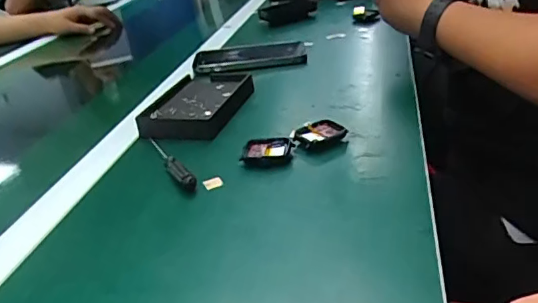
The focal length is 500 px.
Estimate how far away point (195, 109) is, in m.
0.58
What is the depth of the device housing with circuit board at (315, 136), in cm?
48.0
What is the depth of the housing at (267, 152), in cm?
46.0
